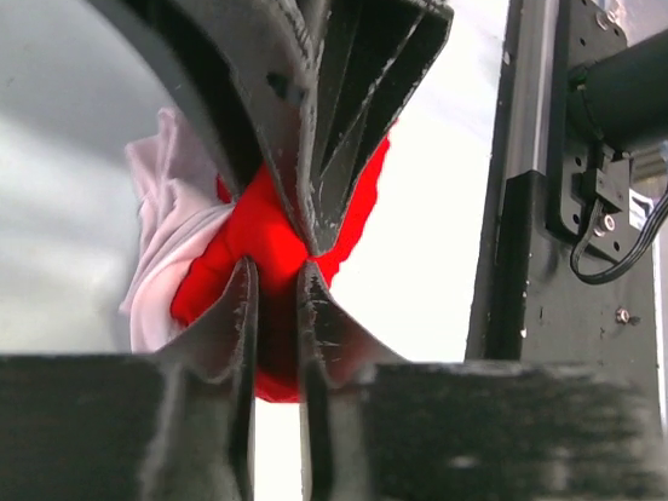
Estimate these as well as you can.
aligned with the red fabric located at column 258, row 231 within 4.4 centimeters? Return JSON. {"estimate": true}
